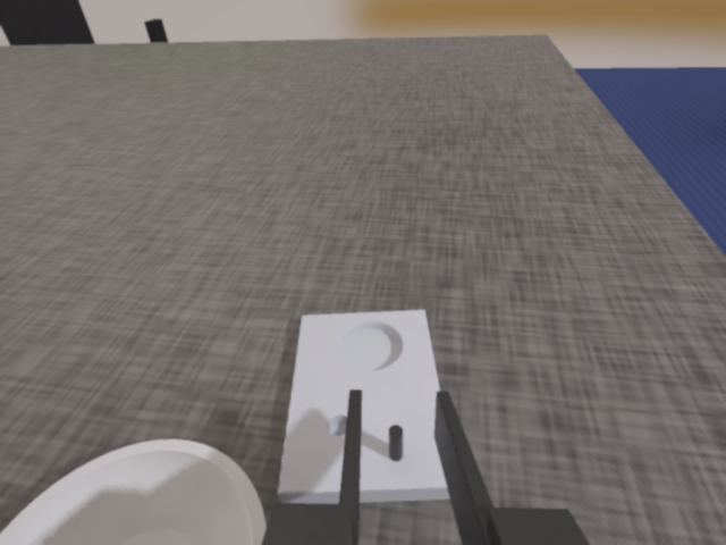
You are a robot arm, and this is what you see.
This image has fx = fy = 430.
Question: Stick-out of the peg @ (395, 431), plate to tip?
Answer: 1.5 centimetres

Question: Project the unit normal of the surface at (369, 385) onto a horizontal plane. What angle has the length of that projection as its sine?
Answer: 0°

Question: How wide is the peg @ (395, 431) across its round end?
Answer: 0.5 centimetres

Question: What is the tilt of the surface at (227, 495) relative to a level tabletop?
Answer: 55°

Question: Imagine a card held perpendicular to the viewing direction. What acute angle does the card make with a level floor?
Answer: 52°

